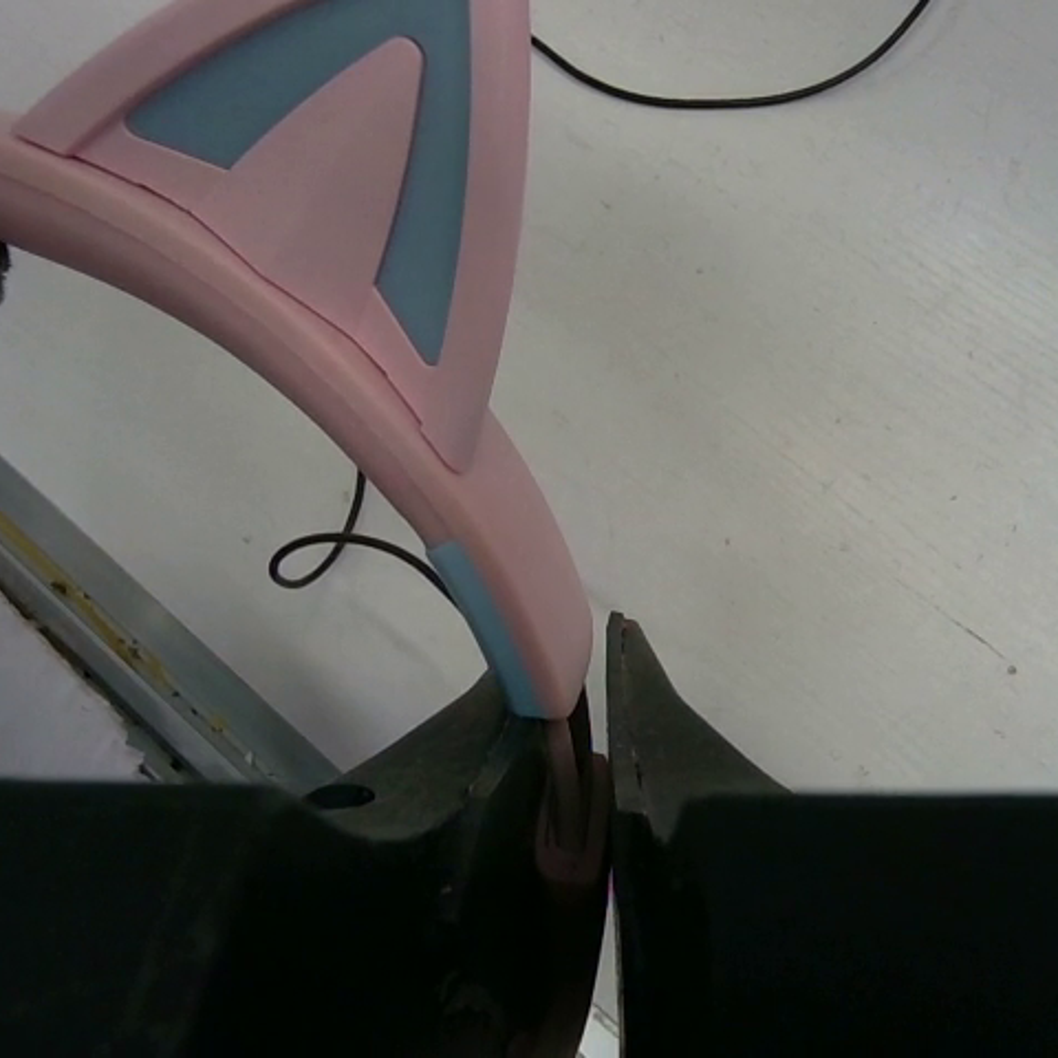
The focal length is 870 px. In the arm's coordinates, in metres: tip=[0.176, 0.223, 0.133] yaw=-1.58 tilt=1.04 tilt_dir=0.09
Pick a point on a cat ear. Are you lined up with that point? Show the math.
Cat ear: at (342, 137)
Spot straight below the gripper: (583, 638)
Error right in the image: about -0.007 m
Error up in the image: about 0.045 m
Image right, in the arm's axes = (cos(yaw), sin(yaw)) = (cos(-1.58), sin(-1.58)) = (-0.009, -1.000)
Image up, in the arm's axes = (-sin(yaw), cos(yaw)) = (1.000, -0.009)
Move = error right * image right + error up * image up = -0.007 * (-0.009, -1.000) + 0.045 * (1.000, -0.009) = (0.045, 0.007) m
Goal = tip + move = (0.176, 0.223) + (0.045, 0.007) = (0.221, 0.230) m
Distance to move = sqrt(0.045^2 + 0.007^2) = 0.046 m
Lined up (within 0.02 m)? 0.046 >= 0.02, so no
